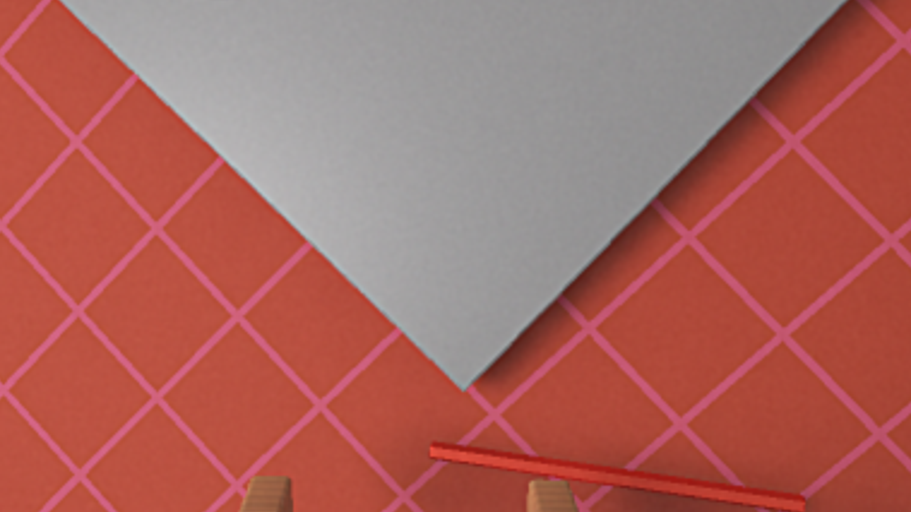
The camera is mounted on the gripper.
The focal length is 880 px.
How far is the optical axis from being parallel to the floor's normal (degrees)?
7 deg
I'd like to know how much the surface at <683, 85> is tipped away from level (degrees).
0 deg
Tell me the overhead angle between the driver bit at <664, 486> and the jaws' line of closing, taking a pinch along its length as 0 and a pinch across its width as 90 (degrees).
5 deg
